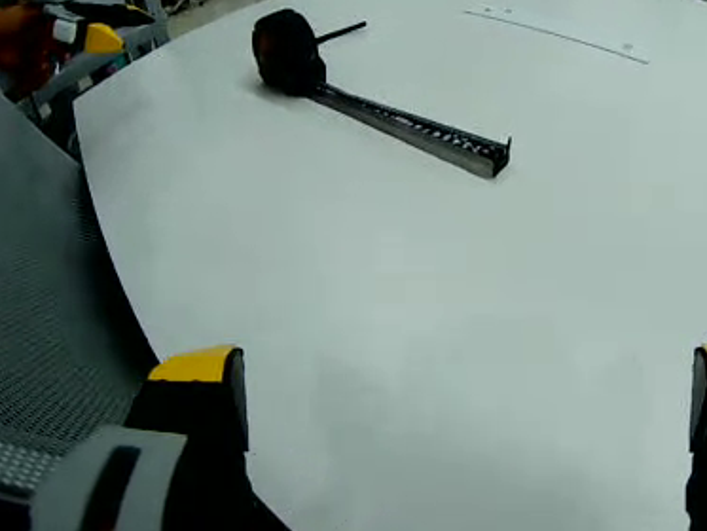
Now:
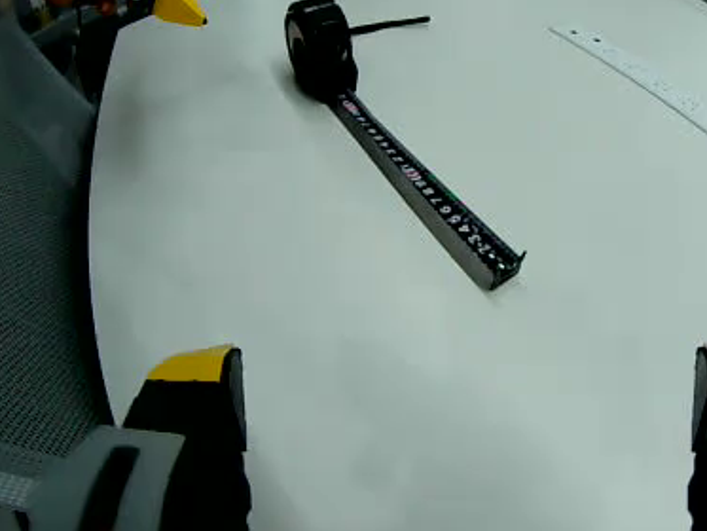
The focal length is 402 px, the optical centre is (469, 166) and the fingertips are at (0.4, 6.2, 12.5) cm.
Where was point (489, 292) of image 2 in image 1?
[491, 179]
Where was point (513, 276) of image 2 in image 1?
[506, 163]
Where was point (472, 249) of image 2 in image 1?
[468, 152]
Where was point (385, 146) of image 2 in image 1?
[370, 110]
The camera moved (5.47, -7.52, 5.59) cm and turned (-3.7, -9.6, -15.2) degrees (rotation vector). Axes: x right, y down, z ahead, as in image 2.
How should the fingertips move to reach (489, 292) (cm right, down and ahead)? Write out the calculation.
Same point in image 1: (491, 179)
Lens distortion: small
Without the rotation = (491, 179) rotated by (3.7, 9.6, 15.2) degrees = (558, 168)
Shift in y = 168 - 292 = -124 px
Pixels from centre = 168 - 166 = 2 px
Depth = (focal length · move down - pixels from centre · move ahead) / shift = (402 · (-7.52) - 2 · 5.59) / (-124) = (-3023.04 - 11.18) / (-124) = -3034.22 / (-124) = 24.5 cm
Right of the camera ≈ 1.3 cm
Down from the camera ≈ 7.9 cm
From the fingertips = (right, down, depth) - fingertips = (1.3, 7.9, 24.5) - (0.4, 6.2, 12.5) = (0.9, 1.7, 12.0) cm
Between the fingers? no
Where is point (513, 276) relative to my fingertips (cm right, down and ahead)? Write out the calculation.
Same point in image 1: (506, 163)
Lens distortion: small
Without the rotation = (506, 163) rotated by (3.7, 9.6, 15.2) degrees = (578, 156)
Shift in y = 156 - 276 = -120 px
Pixels from centre = 156 - 166 = -10 px
Depth = (focal length · move down - pixels from centre · move ahead) / shift = (402 · (-7.52) - (-10) · 5.59) / (-120) = (-3023.04 - (-55.9)) / (-120) = -2967.14 / (-120) = 24.7 cm
Right of the camera ≈ 2.8 cm
Down from the camera ≈ 7.0 cm
From the fingertips = (right, down, depth) - fingertips = (2.8, 7.0, 24.7) - (0.4, 6.2, 12.5) = (2.4, 0.8, 12.2) cm
Between the fingers? no
